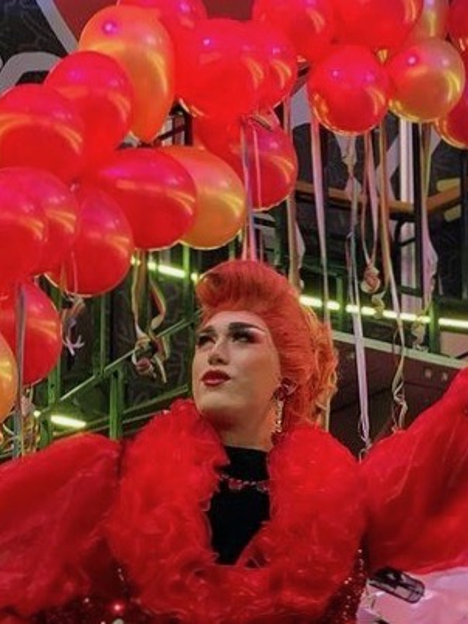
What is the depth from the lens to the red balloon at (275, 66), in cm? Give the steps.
Opposite edges: (253, 21), (267, 108)
Physical span parallel to the image plane ≈ 19.2 cm
Span in the image = √((267 - 253)² + (108 - 21)²) = 88 px
Focal length ≈ 1570 px
Depth = focal length · physical span / span in the image = 1570 · 19.2 / 88 = 342.5 cm
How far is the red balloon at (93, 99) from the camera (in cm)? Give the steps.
Opposite edges: (70, 53), (119, 147)
Physical span parallel to the image plane ≈ 21.3 cm
Span in the image = √((119 - 70)² + (147 - 53)²) = 106 px
Depth = focal length · physical span / span in the image = 1570 · 21.3 / 106 = 315.5 cm
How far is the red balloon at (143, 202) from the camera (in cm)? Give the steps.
Opposite edges: (108, 156), (178, 242)
Physical span parallel to the image plane ≈ 22.8 cm
Span in the image = √((178 - 108)² + (242 - 156)²) = 111 px
Depth = focal length · physical span / span in the image = 1570 · 22.8 / 111 = 322.5 cm
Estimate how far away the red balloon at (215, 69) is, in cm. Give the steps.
Opposite edges: (220, 18), (220, 120)
Physical span parallel to the image plane ≈ 21.9 cm
Span in the image = 120 - 18 = 102 px
Depth = focal length · physical span / span in the image = 1570 · 21.9 / 102 = 337.1 cm
